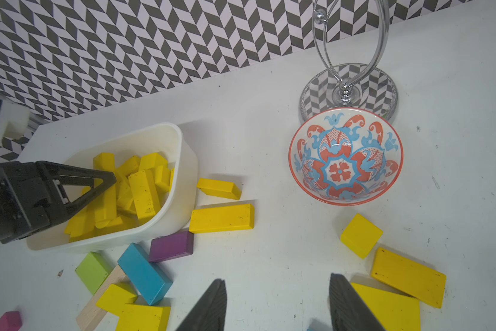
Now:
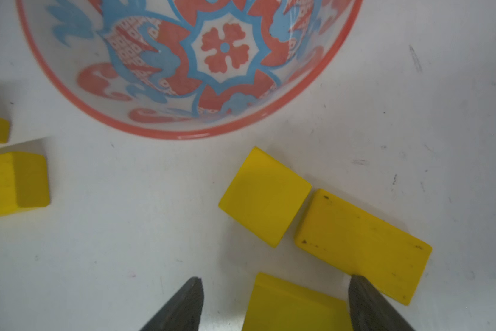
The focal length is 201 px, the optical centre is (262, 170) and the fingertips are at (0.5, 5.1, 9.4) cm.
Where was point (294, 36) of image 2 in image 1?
[372, 170]
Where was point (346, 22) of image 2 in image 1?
[395, 176]
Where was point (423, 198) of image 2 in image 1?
[446, 253]
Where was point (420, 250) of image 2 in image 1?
[439, 277]
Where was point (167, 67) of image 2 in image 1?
[315, 177]
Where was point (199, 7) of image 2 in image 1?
[329, 155]
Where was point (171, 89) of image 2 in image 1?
[318, 186]
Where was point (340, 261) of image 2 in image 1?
[396, 283]
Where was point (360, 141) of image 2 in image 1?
[407, 219]
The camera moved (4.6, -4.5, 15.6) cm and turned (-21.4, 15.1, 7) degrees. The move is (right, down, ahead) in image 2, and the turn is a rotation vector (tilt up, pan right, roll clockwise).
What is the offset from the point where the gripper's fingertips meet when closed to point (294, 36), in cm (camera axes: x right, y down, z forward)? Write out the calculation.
Same point in image 1: (372, 170)
Lens distortion: small, but non-square pixels can throw off triangulation
Estimated depth ~ 11.0 cm
Right of the camera ~ 1.7 cm
Down from the camera ~ -6.9 cm
Offset = (right, down, depth) - fingertips = (1.7, -6.9, 11.0) - (0.5, 5.1, 9.4) = (1.2, -12.0, 1.6) cm
Between the fingers? no
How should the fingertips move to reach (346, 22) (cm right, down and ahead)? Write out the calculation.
Same point in image 1: (395, 176)
Lens distortion: small, but non-square pixels can throw off triangulation
Estimated depth ~ 7.5 cm
Right of the camera ~ 3.1 cm
Down from the camera ~ -5.2 cm
Offset = (right, down, depth) - fingertips = (3.1, -5.2, 7.5) - (0.5, 5.1, 9.4) = (2.6, -10.3, -1.9) cm
Between the fingers? no
